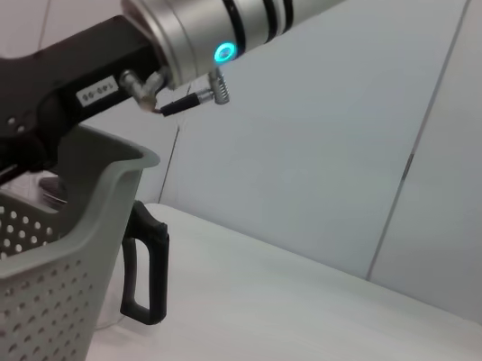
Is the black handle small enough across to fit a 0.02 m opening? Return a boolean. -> false
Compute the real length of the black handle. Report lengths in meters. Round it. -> My estimate is 0.10 m.
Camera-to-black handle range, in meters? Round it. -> Around 0.48 m.
